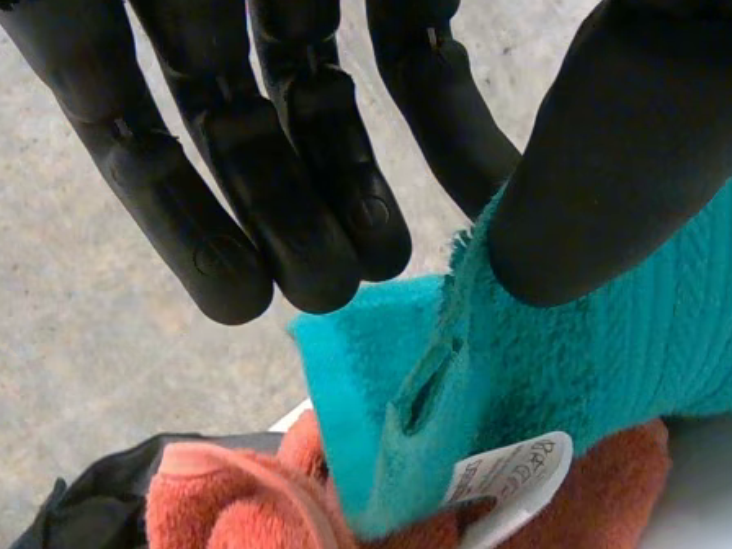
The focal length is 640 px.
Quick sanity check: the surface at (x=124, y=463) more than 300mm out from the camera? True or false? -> True
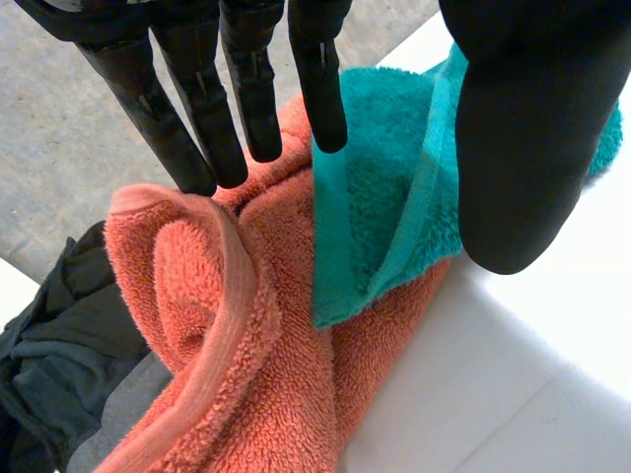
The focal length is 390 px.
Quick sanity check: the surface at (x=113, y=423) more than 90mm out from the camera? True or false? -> True
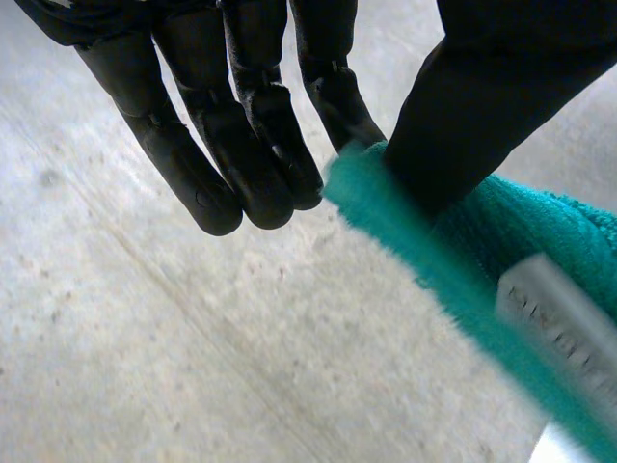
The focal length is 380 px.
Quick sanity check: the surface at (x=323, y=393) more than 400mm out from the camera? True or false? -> True
